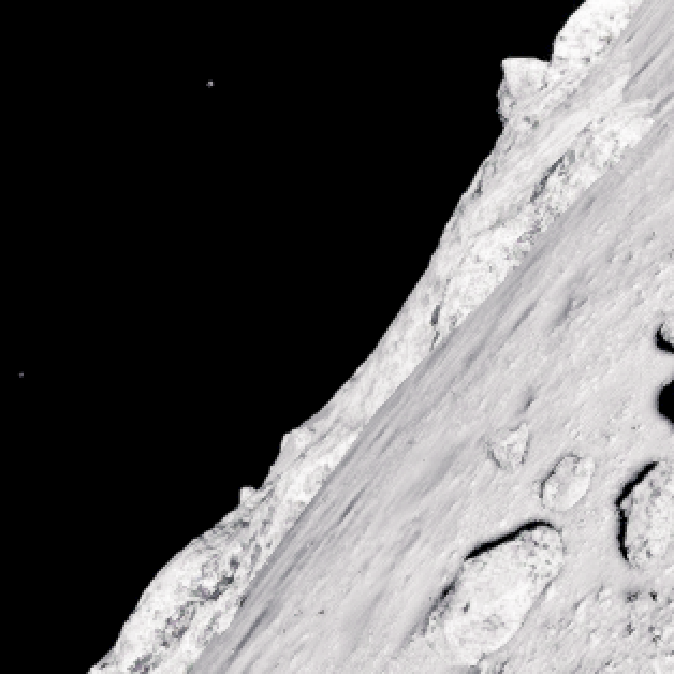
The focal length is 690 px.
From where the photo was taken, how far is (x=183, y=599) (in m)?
16.5

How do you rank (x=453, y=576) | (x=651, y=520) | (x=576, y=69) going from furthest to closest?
(x=576, y=69) → (x=453, y=576) → (x=651, y=520)

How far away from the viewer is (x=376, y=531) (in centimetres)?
847

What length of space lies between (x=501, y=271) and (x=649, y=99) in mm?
4006

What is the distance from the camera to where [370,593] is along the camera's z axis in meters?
7.49

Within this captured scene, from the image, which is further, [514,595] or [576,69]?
[576,69]

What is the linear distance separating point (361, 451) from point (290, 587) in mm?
2836

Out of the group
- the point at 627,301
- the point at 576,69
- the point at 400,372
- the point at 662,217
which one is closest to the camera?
the point at 627,301

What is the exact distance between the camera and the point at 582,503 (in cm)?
526

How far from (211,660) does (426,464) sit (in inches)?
236

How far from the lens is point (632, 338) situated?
6.21 metres

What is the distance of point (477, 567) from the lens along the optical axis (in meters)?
5.18

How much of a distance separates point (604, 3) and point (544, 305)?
1654cm

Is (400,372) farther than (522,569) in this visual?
Yes

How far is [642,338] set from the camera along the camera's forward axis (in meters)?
6.05

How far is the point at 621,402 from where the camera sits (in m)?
5.69

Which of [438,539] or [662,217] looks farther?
[662,217]

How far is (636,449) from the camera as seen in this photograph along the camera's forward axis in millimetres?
5126

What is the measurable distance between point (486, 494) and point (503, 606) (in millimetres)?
1796

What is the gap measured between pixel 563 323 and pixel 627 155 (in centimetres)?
393

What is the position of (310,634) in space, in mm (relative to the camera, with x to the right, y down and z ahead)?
(-205, 3316, 8220)

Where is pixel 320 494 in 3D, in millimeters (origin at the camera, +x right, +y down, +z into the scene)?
(-157, 2857, 13205)

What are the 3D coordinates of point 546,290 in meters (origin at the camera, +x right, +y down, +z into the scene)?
(2.81, -0.62, 8.72)
